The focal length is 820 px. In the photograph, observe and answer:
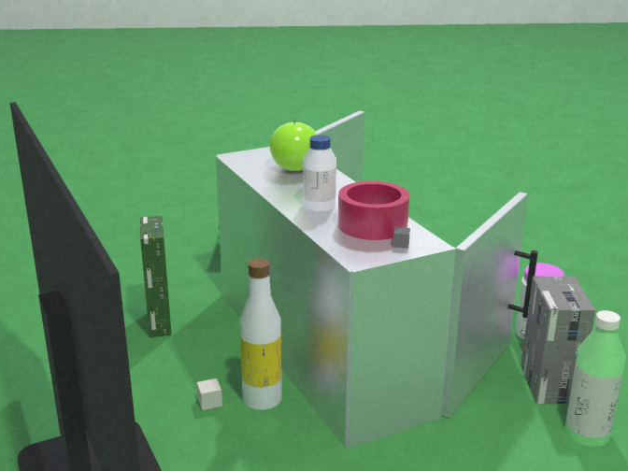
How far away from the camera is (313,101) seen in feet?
9.028

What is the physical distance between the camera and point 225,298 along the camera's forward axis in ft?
4.996

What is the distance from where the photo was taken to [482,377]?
51.26 inches

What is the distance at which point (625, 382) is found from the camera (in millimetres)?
1291

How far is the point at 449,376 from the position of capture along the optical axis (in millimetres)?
1175

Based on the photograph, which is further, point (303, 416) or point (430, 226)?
point (430, 226)

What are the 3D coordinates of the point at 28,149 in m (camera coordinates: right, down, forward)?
(-0.354, -0.107, 1.008)

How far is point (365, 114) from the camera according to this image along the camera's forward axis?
2.615 m

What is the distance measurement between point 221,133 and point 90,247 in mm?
1745

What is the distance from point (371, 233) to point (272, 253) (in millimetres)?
210

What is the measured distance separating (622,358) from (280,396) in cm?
49.1

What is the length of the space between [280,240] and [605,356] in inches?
18.93

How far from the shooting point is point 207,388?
1.217 meters

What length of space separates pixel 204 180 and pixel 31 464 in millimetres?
1086

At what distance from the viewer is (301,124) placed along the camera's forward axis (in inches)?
52.49

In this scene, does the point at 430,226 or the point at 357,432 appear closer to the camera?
the point at 357,432

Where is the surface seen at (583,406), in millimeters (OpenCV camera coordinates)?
(372, 236, 1132)

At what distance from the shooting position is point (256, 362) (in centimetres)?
118.6

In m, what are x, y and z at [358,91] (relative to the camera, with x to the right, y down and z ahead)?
(0.156, -0.508, 2.874)

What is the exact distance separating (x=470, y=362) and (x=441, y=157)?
1105 mm
